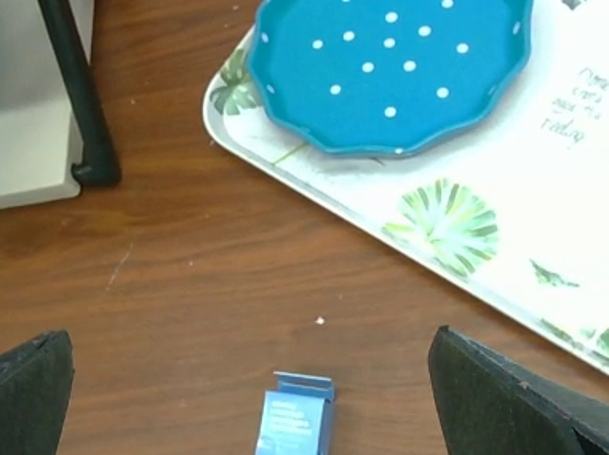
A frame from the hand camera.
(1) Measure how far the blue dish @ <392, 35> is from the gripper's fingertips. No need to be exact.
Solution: 37 cm.
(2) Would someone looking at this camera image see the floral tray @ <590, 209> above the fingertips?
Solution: Yes.
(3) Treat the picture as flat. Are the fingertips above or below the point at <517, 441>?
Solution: Above.
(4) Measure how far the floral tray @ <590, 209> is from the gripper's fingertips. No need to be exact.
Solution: 32 cm.
